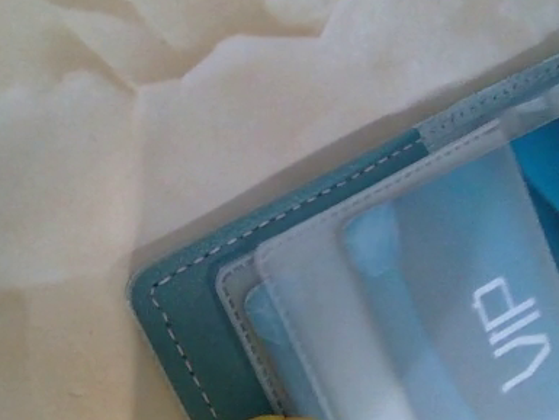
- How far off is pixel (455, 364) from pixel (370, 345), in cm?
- Around 1.7 cm, point to point.
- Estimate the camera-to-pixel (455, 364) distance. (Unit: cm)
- Approximately 10.0 cm.
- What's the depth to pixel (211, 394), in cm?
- It's 8.8 cm away.
